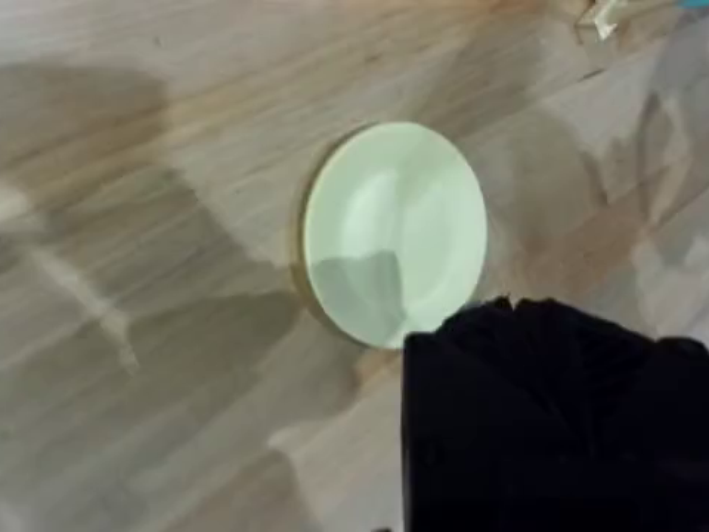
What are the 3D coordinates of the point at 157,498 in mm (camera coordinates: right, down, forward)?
(-82, 98, 231)

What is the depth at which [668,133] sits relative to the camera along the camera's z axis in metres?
0.410

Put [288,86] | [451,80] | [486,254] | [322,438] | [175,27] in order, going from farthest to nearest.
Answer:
[486,254] → [451,80] → [322,438] → [288,86] → [175,27]

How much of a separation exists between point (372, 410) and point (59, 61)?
0.207 meters

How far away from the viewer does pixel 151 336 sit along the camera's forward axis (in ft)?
0.734

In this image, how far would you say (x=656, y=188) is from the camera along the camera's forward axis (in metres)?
0.409

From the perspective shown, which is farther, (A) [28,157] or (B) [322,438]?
(B) [322,438]

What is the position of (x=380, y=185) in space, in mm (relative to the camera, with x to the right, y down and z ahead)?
(13, -40, 269)

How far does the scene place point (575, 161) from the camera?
1.159ft

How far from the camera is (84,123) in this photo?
20.5 cm

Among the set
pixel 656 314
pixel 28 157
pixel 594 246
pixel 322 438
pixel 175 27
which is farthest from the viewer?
pixel 656 314

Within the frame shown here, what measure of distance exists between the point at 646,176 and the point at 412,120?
226 mm

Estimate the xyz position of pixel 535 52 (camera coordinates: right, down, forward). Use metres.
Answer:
(0.111, -0.131, 0.324)

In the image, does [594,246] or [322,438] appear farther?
[594,246]

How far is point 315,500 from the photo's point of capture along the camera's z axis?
0.893 ft

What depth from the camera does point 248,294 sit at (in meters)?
0.244

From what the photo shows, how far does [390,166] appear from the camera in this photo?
10.68 inches

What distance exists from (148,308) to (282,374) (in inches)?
2.70

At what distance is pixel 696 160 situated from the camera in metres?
0.437

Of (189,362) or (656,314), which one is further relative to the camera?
(656,314)

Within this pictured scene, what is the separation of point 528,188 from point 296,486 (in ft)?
0.720

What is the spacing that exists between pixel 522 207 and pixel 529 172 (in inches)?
0.89

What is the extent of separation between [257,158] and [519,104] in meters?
0.171
